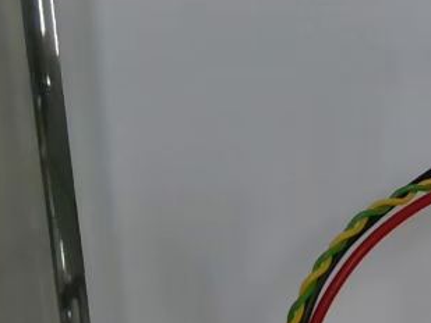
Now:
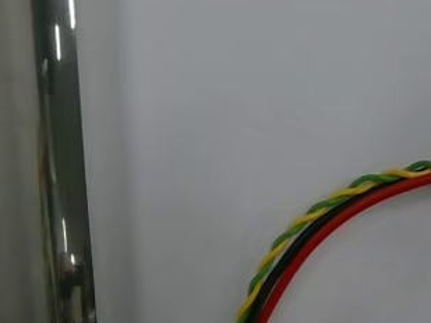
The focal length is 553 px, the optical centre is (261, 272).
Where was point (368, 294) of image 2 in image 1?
[301, 217]
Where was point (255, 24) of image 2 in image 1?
[195, 6]
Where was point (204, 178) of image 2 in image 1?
[163, 131]
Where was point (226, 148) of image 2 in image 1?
[179, 106]
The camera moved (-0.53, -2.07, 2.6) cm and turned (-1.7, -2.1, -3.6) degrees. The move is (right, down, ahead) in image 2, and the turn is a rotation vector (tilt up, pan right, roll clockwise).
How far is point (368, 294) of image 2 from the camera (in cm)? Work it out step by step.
Match in image 1: (301, 217)
Lens distortion: small
Corrected for the turn = (301, 217) rotated by (1.7, 2.1, 3.6) degrees = (326, 203)
Shift in y = 203 - 294 = -91 px
Pixels from centre = 203 - 272 = -69 px
Depth = (focal length * move down - pixels from centre * move ahead) / shift = (553 * (-2.07) - (-69) * 2.6) / (-91) = (-1144.71 - (-179.4)) / (-91) = -965.31 / (-91) = 10.6 cm
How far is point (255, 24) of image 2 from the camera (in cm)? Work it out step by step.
Match in image 1: (195, 6)
Lens distortion: small
Corrected for the turn = (195, 6) rotated by (1.7, 2.1, 3.6) degrees = (232, -17)
Shift in y = -17 - 24 = -41 px
Pixels from centre = -17 - 272 = -289 px
Depth = (focal length * move down - pixels from centre * move ahead) / shift = (553 * (-2.07) - (-289) * 2.6) / (-41) = (-1144.71 - (-751.4)) / (-41) = -393.31 / (-41) = 9.6 cm
